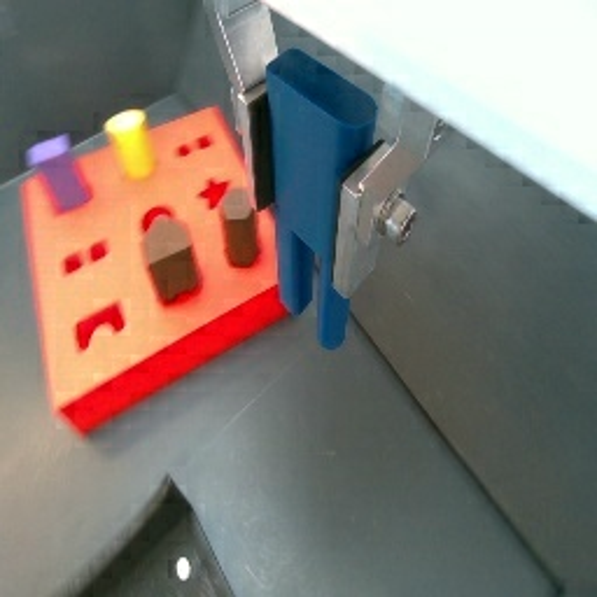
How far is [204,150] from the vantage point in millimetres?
430

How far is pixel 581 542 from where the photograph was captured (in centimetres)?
27.4

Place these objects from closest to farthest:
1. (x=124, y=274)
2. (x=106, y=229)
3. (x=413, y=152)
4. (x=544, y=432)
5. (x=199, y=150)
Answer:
(x=413, y=152), (x=544, y=432), (x=124, y=274), (x=106, y=229), (x=199, y=150)

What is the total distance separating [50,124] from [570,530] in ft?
2.102

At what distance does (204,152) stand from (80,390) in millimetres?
238

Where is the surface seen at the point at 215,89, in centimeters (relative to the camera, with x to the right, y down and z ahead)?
(-10.6, -21.8, 50.5)

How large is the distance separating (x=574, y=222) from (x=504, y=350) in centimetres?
9.0

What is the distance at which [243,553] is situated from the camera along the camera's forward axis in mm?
296

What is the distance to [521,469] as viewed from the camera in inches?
11.68

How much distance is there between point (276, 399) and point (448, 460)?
16.5cm

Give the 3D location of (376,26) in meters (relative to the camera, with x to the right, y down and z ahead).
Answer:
(0.019, -0.044, 0.079)

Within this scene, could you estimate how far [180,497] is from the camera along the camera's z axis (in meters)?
0.273

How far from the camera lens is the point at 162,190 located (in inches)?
15.77

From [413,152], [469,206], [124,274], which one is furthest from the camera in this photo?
[124,274]

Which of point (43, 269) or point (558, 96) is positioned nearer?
point (558, 96)

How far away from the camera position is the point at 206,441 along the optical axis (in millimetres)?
334

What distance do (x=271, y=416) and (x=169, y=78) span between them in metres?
0.422

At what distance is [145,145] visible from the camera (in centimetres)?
39.0

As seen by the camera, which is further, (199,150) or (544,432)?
(199,150)

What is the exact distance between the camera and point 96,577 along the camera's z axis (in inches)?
9.57

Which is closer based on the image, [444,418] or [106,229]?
[444,418]

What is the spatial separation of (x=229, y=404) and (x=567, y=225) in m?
0.306

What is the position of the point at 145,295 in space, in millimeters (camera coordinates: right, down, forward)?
(-137, -2, 341)
